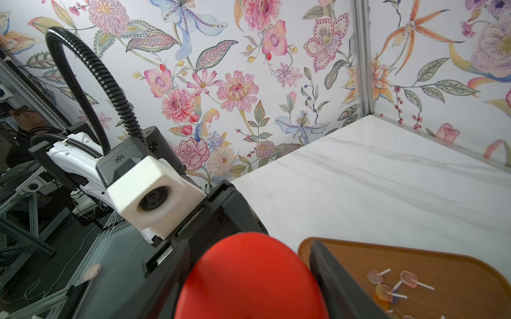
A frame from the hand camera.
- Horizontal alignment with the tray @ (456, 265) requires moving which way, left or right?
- right
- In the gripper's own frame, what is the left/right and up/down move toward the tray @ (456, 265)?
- 34.2 centimetres to the right, 20.1 centimetres down
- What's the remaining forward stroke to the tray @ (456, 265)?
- 12.8 centimetres
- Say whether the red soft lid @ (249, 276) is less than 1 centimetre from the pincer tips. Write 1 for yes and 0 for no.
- 0
